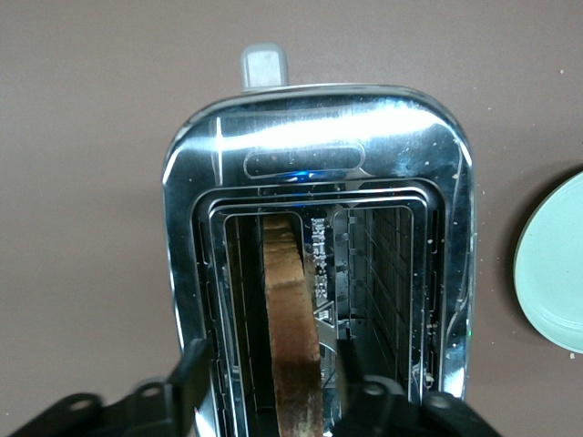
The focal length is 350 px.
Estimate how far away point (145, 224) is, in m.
0.353
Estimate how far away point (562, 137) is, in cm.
32.6
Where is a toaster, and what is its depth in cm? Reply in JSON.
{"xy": [365, 164], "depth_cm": 15.4}
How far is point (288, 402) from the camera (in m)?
0.131
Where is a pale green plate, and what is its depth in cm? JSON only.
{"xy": [549, 254], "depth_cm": 34.3}
